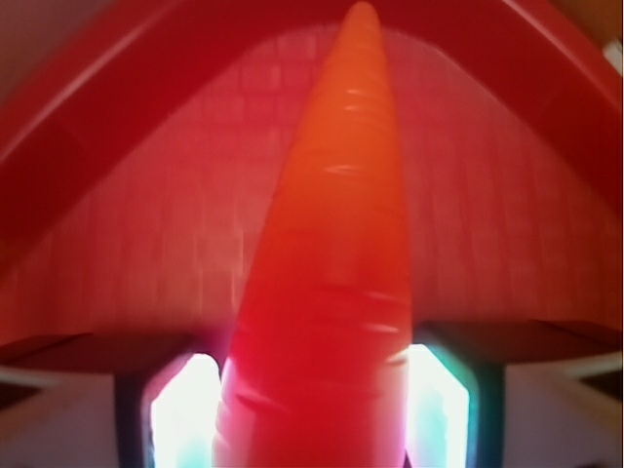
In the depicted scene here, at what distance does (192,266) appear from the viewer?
0.069 meters

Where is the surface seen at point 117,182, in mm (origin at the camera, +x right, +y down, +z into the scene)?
(-39, -12, 69)

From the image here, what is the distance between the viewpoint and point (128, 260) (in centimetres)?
6.8

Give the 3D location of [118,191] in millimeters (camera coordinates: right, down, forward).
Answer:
(-39, -10, 69)

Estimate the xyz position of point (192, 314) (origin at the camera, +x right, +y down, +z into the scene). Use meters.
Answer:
(-0.022, 0.016, 0.067)

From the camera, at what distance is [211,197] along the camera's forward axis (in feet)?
0.231

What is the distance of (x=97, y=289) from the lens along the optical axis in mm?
67

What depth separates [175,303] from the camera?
0.222ft

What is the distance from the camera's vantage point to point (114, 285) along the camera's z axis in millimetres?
67

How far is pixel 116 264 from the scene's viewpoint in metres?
0.067

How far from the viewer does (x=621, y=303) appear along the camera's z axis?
2.91 inches

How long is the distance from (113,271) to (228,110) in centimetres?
4.3

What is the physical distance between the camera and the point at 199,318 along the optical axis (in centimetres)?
6.7

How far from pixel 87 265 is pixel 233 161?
0.039 metres
